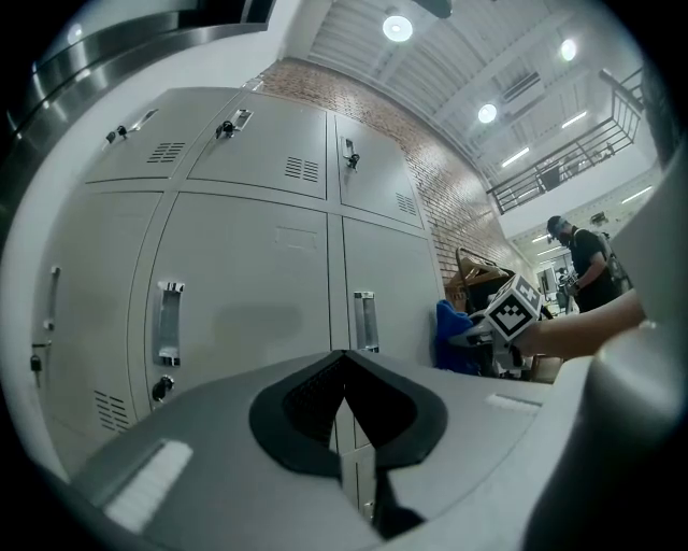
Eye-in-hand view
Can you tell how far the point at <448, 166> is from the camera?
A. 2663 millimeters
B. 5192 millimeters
A

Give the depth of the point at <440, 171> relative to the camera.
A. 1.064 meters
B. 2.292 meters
B

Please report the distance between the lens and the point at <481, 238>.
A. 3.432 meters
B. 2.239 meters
B

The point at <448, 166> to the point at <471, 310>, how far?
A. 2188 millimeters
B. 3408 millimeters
B

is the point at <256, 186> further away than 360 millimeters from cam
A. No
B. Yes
A

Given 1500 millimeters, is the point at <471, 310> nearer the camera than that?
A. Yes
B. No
A

